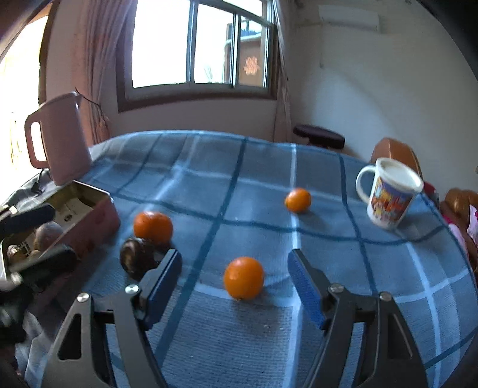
Nudging the printed mug so it sits nearer the image's vertical centre line means moving it which way, left or right?
left

Listing the smaller orange at (x=298, y=200) and the printed mug by position from left to right, someone accidentally reversed the order. Which ended up first, the printed mug or the smaller orange at (x=298, y=200)?
the printed mug

